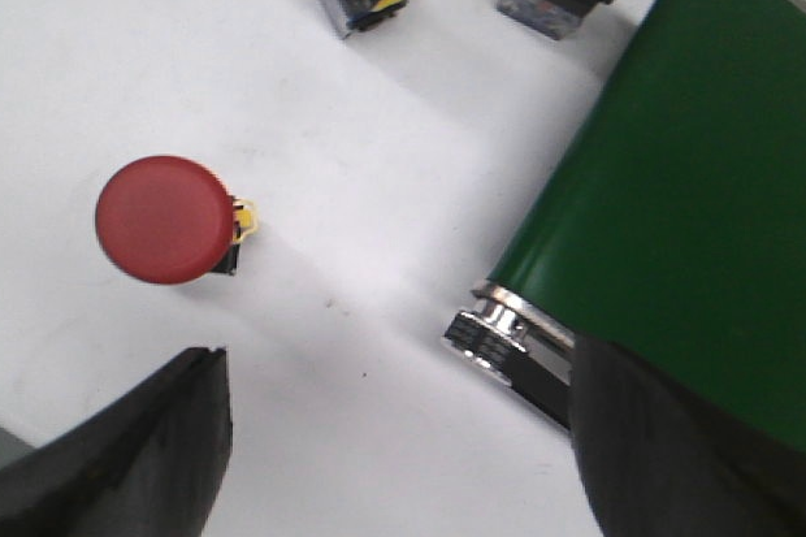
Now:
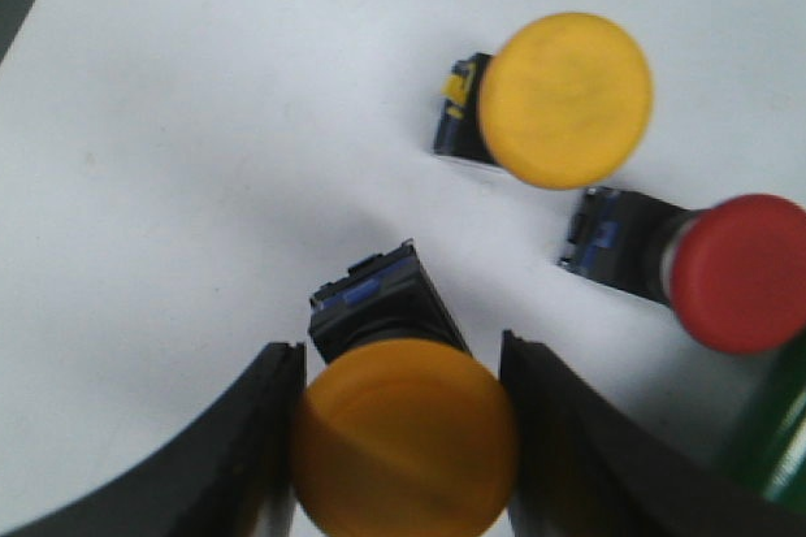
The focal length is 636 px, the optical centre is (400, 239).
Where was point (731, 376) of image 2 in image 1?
hidden
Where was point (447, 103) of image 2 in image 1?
out of view
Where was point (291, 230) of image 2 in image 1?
out of view
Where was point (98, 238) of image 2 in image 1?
out of view
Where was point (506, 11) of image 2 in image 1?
out of view
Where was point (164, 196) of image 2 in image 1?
out of view
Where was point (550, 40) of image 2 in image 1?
out of view
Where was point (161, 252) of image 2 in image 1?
out of view
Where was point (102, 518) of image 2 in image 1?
on the gripper
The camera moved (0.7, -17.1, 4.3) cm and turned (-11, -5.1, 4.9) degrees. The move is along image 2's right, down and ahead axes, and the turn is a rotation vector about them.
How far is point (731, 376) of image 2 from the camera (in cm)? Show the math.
In image 1: hidden, so can't triangulate
Estimated depth ≈ 22.9 cm
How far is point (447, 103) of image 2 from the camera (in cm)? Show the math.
In image 1: out of view, so can't triangulate
Estimated depth ≈ 17.7 cm
